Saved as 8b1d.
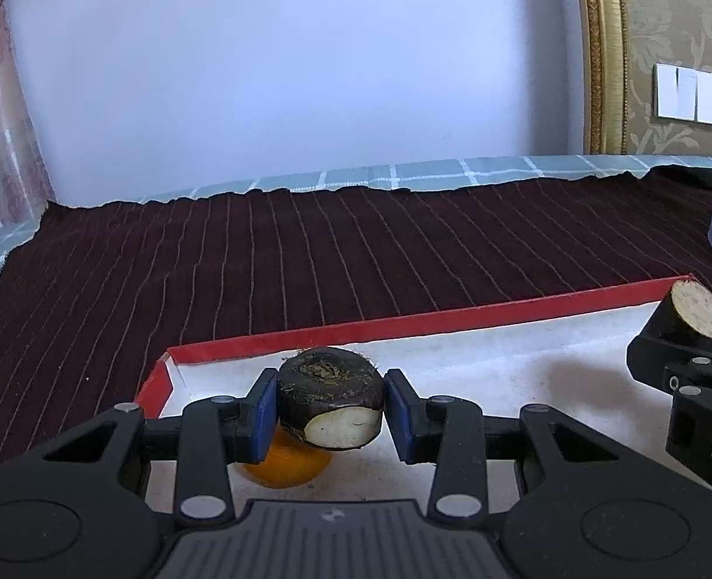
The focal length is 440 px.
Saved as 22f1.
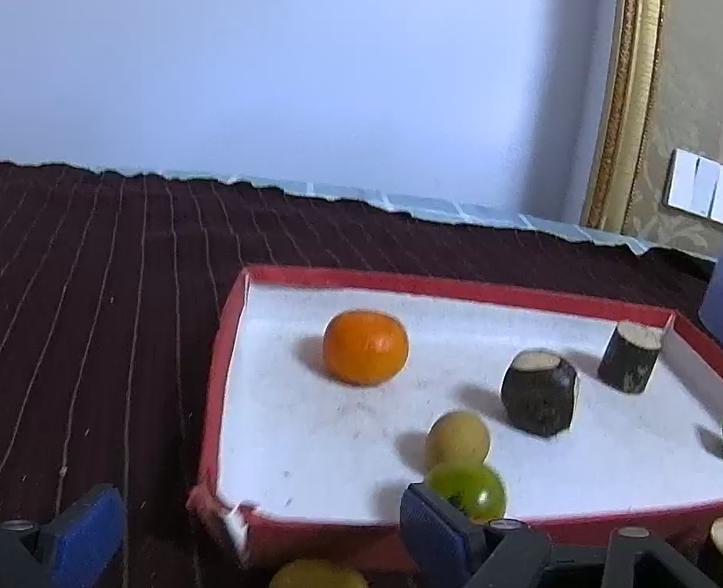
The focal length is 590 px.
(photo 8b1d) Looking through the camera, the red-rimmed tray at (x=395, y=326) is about twenty-two centimetres away.
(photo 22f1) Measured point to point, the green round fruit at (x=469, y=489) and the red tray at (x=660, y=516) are eight centimetres apart.
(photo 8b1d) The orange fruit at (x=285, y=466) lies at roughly seventeen centimetres from the camera.
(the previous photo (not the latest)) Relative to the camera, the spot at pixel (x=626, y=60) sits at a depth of fifty-two centimetres.
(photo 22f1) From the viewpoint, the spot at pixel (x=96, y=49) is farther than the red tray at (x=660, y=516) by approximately sixty-eight centimetres.
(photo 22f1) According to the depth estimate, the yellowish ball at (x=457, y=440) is twenty-four centimetres from the camera.
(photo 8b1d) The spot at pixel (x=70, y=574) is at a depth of four centimetres.
